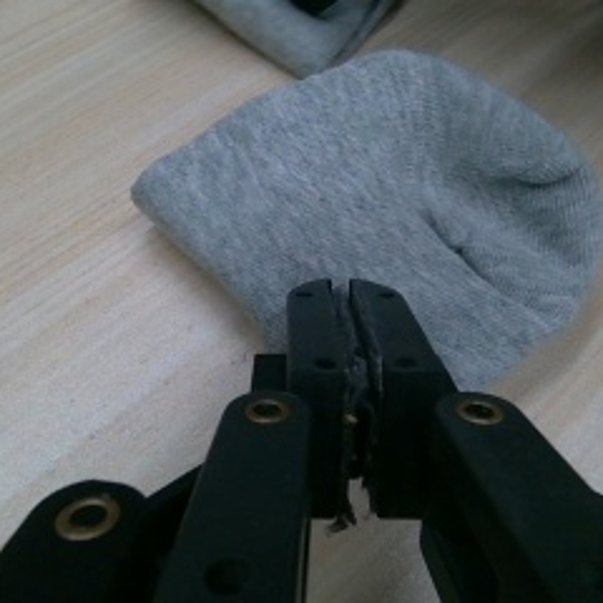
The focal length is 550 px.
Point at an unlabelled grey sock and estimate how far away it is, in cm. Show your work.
Position in the image: (385, 174)
Edges: (275, 90), (525, 352)
Size in pixels = √((525 - 275)² + (352 - 90)²) = 362 px
Actual size ≈ 7.3 cm
Distance from the camera = focal length × actual size / size in pixels = 550 × 7.3 / 362 = 11.1 cm
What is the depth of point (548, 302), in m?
0.102
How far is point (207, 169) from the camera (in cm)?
10.7
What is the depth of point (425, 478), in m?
0.075
